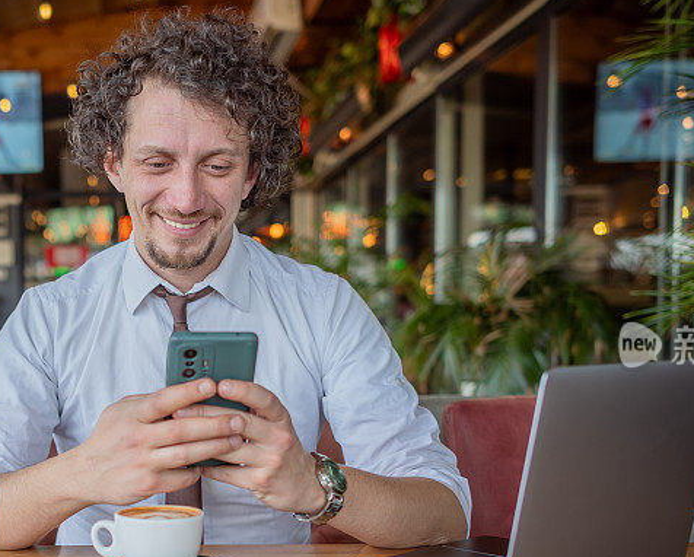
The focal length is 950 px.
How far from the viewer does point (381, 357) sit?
1702 millimetres

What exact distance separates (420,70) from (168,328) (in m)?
5.51

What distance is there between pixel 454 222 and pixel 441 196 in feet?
1.05

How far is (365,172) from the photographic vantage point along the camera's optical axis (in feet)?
34.4

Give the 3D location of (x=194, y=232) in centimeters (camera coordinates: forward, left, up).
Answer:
(160, 25, 8)

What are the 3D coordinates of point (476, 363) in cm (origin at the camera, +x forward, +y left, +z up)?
(366, -50, -33)

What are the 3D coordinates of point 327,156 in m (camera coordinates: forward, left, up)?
(10.91, 0.22, 1.37)

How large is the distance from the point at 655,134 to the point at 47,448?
2.98m

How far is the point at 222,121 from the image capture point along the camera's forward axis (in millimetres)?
1620

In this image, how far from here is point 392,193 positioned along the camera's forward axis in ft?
29.1

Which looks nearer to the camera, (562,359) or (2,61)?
(562,359)

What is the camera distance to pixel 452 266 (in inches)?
171

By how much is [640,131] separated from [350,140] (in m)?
5.82

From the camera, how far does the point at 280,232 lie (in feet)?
45.4

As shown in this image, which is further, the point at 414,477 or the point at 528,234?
the point at 528,234

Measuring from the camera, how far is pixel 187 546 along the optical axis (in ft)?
3.34

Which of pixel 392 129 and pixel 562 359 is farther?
pixel 392 129

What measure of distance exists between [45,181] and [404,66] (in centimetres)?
723

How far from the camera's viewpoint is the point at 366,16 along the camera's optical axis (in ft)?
25.9

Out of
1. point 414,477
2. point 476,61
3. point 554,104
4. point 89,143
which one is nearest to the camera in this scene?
point 414,477

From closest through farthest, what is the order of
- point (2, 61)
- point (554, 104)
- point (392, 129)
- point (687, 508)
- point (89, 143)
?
point (687, 508) → point (89, 143) → point (554, 104) → point (392, 129) → point (2, 61)

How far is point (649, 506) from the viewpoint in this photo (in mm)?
1023

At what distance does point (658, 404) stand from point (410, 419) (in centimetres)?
67
